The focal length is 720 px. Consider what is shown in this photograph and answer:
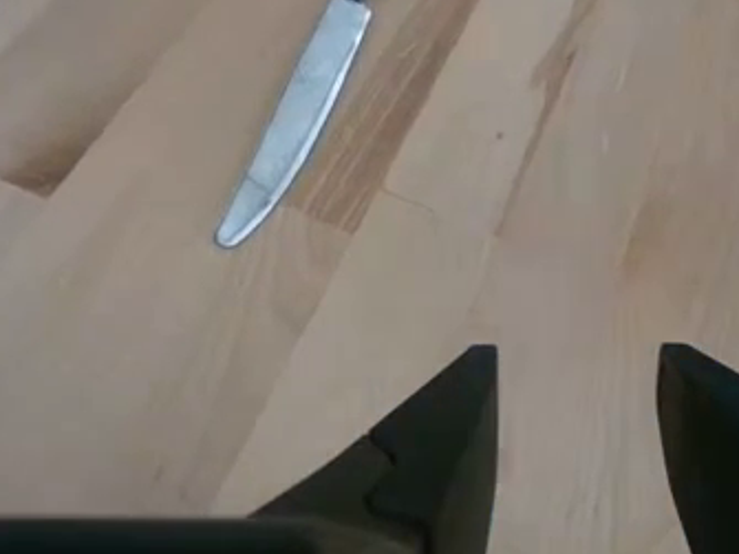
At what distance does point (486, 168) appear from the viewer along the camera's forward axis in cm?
26.5

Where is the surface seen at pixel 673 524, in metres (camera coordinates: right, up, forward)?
(0.097, -0.079, 0.216)

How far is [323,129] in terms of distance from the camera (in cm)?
26.7

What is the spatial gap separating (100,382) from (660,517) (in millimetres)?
176

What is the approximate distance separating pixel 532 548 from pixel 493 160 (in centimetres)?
13.8

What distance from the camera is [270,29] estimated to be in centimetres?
28.3

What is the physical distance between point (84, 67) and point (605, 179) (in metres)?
0.194

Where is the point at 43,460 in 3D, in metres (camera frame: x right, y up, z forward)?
(-0.088, -0.050, 0.219)

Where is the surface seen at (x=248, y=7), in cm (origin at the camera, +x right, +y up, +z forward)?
(-4.6, 10.5, 28.6)

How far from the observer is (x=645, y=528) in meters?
0.215

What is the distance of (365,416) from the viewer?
0.227 meters

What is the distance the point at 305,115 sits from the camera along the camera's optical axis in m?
0.268

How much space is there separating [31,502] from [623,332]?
185mm

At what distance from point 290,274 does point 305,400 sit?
0.043 meters

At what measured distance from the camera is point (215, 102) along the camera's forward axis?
26.9cm

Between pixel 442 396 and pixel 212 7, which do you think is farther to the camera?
pixel 212 7

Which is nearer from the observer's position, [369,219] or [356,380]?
[356,380]

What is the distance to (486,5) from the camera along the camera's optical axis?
0.296 m

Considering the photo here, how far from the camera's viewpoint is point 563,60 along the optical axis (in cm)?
28.7

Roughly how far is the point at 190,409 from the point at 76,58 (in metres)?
0.135

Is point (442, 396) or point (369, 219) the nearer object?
point (442, 396)

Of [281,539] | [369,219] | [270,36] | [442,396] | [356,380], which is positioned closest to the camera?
[281,539]

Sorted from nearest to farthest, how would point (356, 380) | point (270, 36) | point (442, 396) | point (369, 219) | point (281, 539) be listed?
point (281, 539)
point (442, 396)
point (356, 380)
point (369, 219)
point (270, 36)
